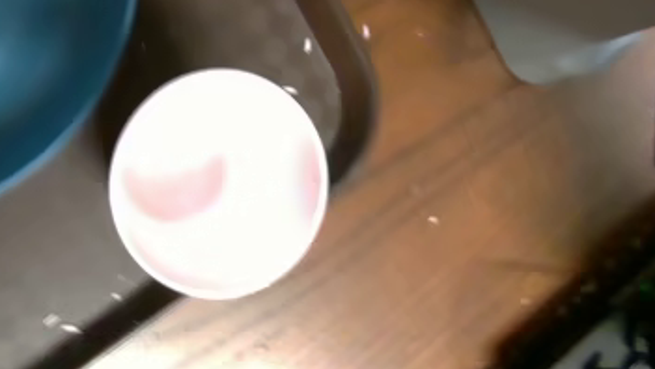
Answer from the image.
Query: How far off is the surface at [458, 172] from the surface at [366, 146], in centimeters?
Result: 6.5 centimeters
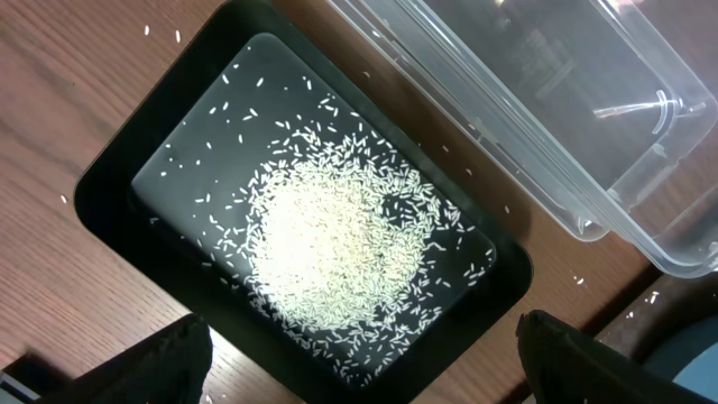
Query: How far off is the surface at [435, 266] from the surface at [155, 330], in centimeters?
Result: 23.1 centimeters
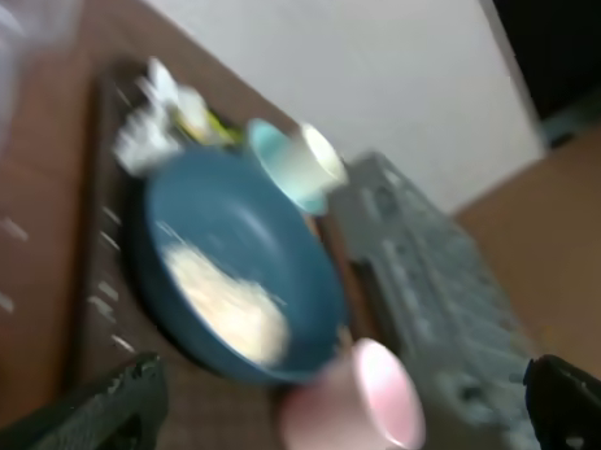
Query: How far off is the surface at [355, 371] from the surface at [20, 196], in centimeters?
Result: 23.0 centimeters
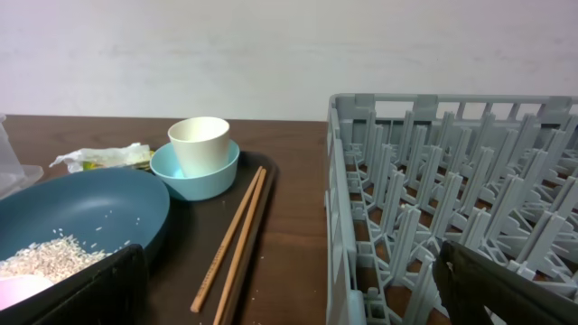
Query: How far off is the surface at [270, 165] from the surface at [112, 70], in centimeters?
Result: 42.2 centimeters
